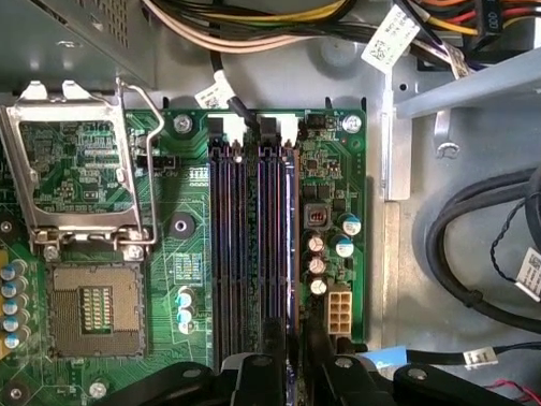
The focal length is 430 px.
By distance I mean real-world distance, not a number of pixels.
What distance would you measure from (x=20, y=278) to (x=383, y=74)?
0.183 meters

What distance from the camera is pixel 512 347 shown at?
186 millimetres

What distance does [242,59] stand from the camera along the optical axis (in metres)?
0.187

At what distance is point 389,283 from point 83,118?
152 mm

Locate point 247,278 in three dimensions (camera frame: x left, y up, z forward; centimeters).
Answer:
(1.0, -3.2, 18.0)

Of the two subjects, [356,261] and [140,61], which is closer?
[140,61]

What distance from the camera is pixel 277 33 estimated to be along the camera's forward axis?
0.181m

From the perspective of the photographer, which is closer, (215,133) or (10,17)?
(10,17)

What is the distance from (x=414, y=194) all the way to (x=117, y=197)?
136 millimetres

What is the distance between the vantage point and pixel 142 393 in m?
0.093

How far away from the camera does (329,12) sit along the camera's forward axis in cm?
17.6

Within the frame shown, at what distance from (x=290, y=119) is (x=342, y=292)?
0.074 meters

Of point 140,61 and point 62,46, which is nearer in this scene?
point 62,46

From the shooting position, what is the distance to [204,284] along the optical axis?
18.7 centimetres

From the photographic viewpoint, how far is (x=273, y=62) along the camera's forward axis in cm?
18.8

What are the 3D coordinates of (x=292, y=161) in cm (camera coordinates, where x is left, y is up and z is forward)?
(-0.9, 1.7, 17.1)

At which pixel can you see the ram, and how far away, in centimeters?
[294,261], 17.5 centimeters

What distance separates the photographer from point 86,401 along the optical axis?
189mm
